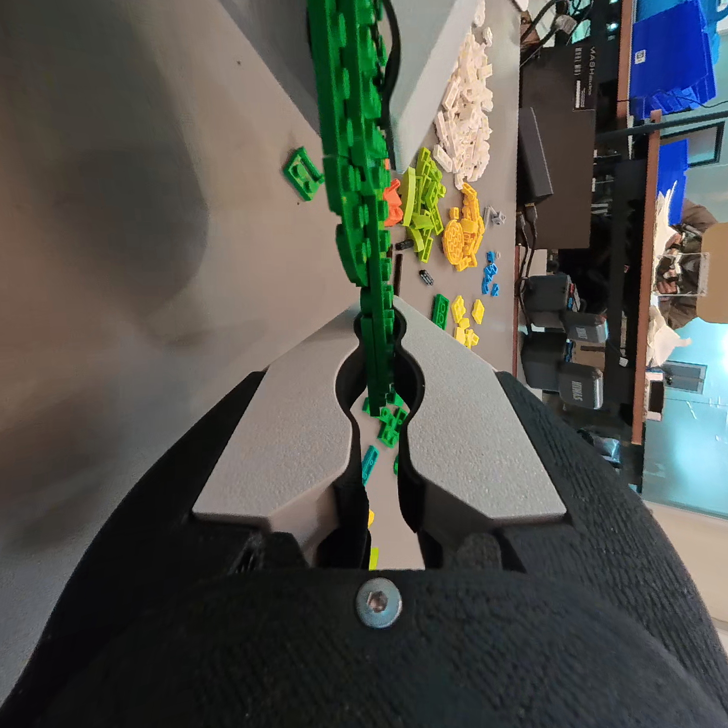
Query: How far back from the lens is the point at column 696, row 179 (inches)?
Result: 109.0 in
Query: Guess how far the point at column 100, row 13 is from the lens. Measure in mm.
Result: 98 mm
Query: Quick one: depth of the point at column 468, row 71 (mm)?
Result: 262 mm
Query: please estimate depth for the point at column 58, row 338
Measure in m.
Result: 0.102 m
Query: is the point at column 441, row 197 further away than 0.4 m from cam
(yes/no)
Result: no
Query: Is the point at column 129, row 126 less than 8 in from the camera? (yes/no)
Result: yes
